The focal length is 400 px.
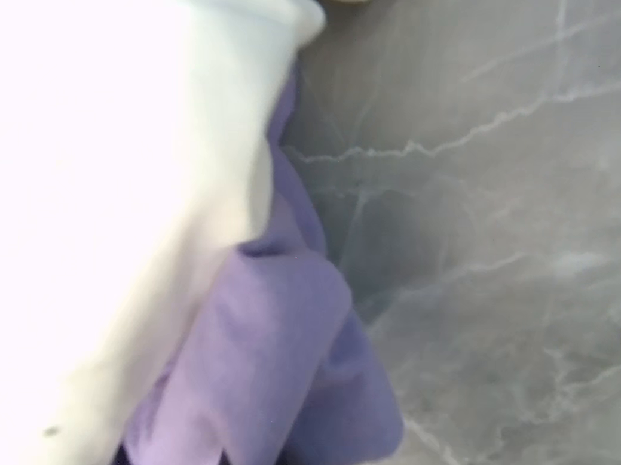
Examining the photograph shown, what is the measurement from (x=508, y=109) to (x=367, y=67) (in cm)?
4.6

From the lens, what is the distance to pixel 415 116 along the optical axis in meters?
0.134

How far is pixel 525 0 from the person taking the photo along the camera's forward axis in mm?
120

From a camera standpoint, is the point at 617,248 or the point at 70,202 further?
the point at 617,248

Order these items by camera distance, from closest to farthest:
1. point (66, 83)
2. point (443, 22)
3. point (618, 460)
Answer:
point (66, 83) → point (618, 460) → point (443, 22)

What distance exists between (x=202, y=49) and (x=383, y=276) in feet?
0.328

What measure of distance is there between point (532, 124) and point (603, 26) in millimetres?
26

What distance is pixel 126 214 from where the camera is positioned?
0.168ft

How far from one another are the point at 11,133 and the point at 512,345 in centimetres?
12.4

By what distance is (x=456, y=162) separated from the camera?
0.127 m

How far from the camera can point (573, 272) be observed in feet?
0.371

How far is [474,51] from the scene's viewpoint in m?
0.126

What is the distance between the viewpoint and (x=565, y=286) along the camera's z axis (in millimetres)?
114

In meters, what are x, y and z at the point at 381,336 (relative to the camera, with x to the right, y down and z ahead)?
(0.021, 0.031, 0.135)

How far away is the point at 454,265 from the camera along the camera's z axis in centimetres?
12.6

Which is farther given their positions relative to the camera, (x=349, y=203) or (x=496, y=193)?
(x=349, y=203)

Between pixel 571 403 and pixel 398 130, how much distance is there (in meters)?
0.083

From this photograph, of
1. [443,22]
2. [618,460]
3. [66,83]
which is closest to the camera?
[66,83]

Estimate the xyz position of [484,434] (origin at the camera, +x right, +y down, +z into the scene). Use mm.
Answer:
(47, 52, 121)

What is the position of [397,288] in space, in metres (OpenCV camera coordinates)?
(0.026, 0.016, 0.134)

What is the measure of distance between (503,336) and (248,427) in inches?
3.05

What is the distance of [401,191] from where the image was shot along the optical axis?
0.135 m

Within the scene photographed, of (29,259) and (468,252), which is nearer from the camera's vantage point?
(29,259)
